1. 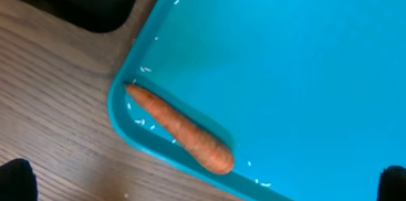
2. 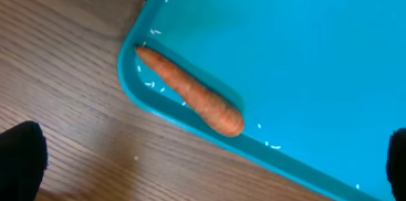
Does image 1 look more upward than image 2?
yes

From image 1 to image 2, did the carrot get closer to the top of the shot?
yes

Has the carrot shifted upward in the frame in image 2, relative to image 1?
yes

